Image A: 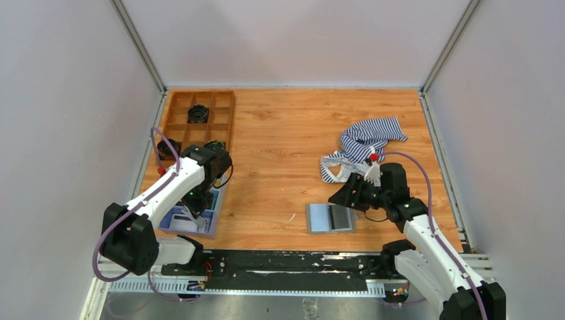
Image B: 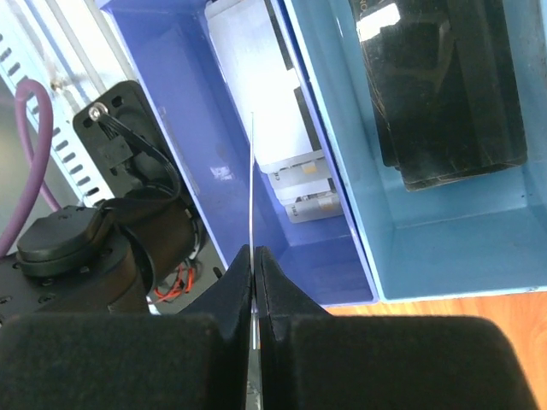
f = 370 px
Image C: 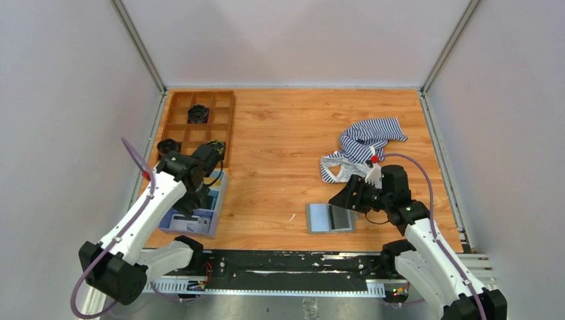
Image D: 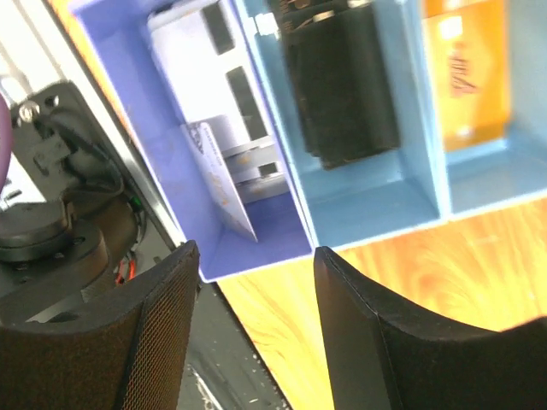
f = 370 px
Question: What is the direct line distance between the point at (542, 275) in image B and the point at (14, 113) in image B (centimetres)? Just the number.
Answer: 35.0

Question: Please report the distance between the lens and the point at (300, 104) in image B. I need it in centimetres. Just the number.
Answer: 20.5

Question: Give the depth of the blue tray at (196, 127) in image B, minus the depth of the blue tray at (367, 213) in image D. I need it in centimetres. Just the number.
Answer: -4.8

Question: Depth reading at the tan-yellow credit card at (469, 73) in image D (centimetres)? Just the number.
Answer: 23.8

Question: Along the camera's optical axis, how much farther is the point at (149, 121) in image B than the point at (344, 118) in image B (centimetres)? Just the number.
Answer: 8.4

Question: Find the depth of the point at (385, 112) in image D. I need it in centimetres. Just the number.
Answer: 23.7

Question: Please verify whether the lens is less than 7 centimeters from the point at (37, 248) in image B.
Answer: No.

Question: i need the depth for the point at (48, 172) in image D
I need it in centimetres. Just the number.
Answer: 27.4

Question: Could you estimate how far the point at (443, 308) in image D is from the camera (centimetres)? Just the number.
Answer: 31.9

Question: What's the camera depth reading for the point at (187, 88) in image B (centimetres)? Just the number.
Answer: 19.2

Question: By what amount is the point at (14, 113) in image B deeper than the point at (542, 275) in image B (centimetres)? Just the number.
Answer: 13.6

